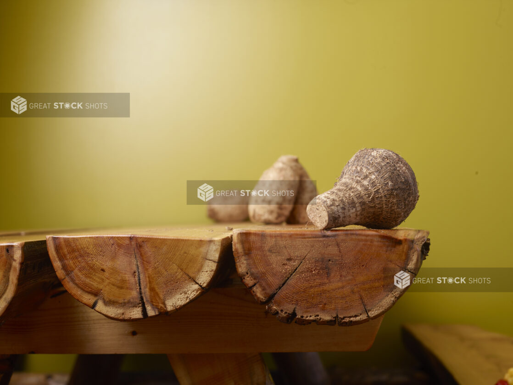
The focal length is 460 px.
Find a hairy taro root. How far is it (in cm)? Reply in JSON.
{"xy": [368, 192], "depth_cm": 48.3}
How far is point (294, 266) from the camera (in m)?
0.43
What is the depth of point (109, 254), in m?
0.42
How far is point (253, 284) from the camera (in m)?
0.42
